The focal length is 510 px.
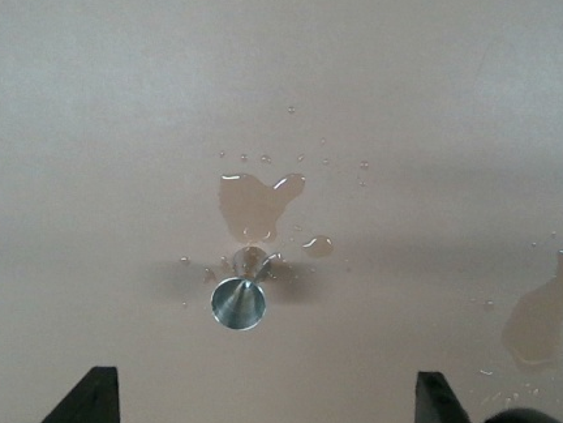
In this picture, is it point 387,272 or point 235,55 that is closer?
point 235,55

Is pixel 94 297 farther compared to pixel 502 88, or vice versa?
pixel 94 297

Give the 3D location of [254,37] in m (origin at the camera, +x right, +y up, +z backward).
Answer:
(-0.027, 0.177, -0.511)

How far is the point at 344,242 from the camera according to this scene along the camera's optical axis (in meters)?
0.546

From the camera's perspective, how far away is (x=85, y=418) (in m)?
0.131

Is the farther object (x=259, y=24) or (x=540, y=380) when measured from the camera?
(x=540, y=380)

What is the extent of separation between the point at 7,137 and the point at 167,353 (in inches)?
11.39

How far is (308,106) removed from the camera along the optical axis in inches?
20.53

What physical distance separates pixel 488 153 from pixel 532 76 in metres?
0.089

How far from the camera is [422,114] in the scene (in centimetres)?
51.8

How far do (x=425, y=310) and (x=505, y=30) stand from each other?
1.003 ft

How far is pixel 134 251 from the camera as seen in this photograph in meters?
0.556

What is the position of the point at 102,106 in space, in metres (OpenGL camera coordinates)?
(-0.186, 0.109, -0.530)

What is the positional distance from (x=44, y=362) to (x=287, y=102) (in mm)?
400

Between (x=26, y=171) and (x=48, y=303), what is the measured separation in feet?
0.484

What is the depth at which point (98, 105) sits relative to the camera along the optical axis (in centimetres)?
53.0

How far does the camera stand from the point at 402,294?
55.4 cm

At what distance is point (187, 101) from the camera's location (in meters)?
0.525

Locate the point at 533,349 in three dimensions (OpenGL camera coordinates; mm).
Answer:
(286, -156, -560)

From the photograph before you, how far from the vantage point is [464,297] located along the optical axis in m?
0.552

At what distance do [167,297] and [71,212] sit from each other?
0.454 ft
